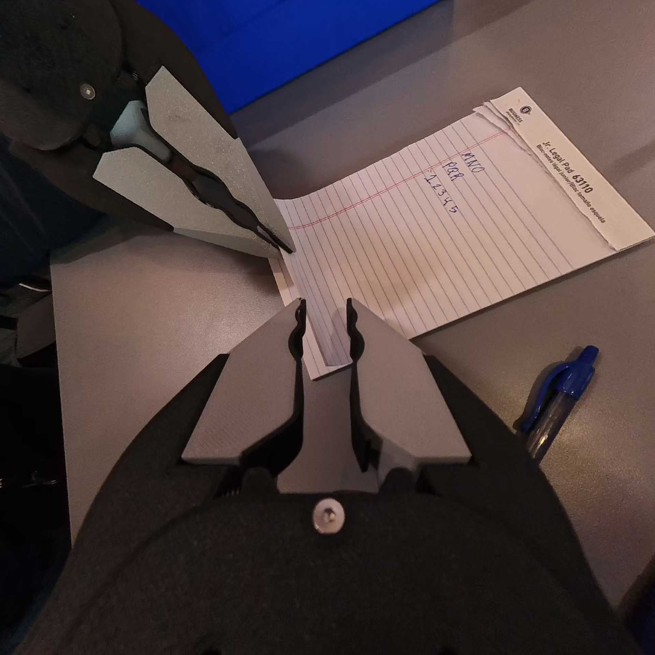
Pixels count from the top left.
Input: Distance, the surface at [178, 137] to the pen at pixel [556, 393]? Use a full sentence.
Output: Measured in 3D, the distance from the surface at [178, 137] to the pen at pixel [556, 393] is 22.8 cm.
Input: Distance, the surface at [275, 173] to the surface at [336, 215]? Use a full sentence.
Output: Measured in 3D, the distance from the surface at [275, 173] to the surface at [336, 215] is 7.1 cm.
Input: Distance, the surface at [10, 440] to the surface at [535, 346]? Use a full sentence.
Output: Measured in 3D, the distance from the surface at [10, 440] to the surface at [535, 346] is 46.1 cm.
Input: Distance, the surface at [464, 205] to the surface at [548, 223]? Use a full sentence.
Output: Measured in 3D, the distance from the surface at [464, 205] to the surface at [548, 223] is 4.8 cm.
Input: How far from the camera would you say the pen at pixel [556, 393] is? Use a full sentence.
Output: The estimated depth of the pen at pixel [556, 393] from the camera is 13.8 cm.
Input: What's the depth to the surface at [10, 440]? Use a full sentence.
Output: The estimated depth of the surface at [10, 440] from the camera is 27.5 cm.
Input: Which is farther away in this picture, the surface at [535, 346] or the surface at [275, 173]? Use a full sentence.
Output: Between the surface at [535, 346] and the surface at [275, 173], the object deeper in the scene is the surface at [275, 173].
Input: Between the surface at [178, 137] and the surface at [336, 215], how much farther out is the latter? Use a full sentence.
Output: Compared with the surface at [178, 137], the surface at [336, 215] is farther from the lens by 6.5 cm.
